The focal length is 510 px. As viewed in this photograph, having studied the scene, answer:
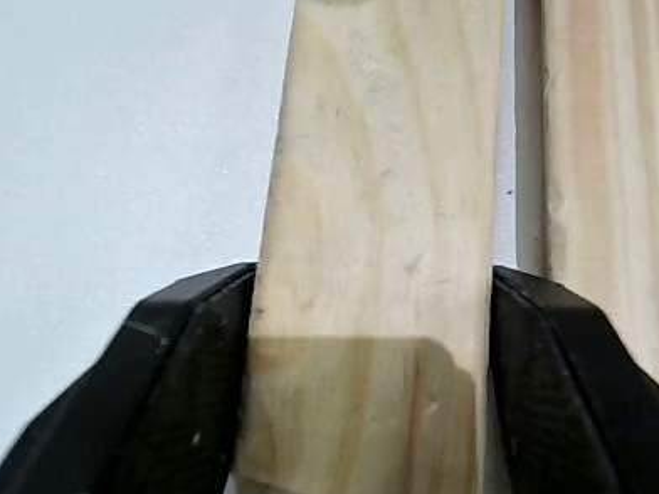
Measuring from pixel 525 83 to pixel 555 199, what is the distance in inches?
1.29

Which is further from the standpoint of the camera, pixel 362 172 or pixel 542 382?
pixel 362 172

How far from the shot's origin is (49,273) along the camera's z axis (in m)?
0.11

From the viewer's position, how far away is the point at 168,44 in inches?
4.68

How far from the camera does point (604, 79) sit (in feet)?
0.33

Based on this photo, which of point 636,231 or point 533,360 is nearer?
point 533,360

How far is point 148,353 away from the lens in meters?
0.07

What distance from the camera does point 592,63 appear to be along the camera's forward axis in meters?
0.10

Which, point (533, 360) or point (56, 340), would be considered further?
point (56, 340)

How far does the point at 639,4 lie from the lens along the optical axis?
103 mm

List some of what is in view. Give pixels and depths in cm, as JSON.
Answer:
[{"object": "crossbar leg", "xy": [379, 197], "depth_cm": 8.8}]

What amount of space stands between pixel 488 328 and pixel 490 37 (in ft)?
0.18

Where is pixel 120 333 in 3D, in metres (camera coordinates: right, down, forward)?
(-0.027, 0.011, 0.070)

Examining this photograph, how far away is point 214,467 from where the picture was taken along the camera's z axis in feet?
0.26

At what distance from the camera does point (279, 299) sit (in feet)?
0.28

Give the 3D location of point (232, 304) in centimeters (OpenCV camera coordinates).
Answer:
(-1.5, 0.9, 8.1)

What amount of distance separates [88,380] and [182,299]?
1.5 centimetres
